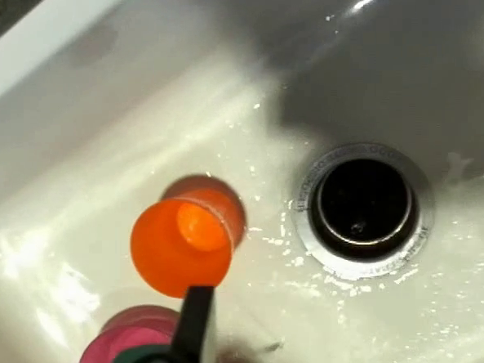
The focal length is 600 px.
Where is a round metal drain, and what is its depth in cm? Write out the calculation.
Position in the image: (361, 208)
Opposite edges: (315, 258), (412, 161)
Apparent size = √((412 − 315)² + (258 − 161)²) = 137 px
Real size ≈ 11.3 cm
Depth = focal length × real size ÷ apparent size = 600 × 11.3 ÷ 137 = 49.5 cm
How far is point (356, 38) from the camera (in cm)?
45.8
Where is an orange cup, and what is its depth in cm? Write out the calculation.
Position in the image: (188, 231)
Opposite edges: (156, 203), (225, 272)
Apparent size = √((225 − 156)² + (272 − 203)²) = 98 px
Real size ≈ 7.2 cm
Depth = focal length × real size ÷ apparent size = 600 × 7.2 ÷ 98 = 44.1 cm
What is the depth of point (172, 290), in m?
0.447
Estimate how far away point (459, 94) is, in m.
0.456
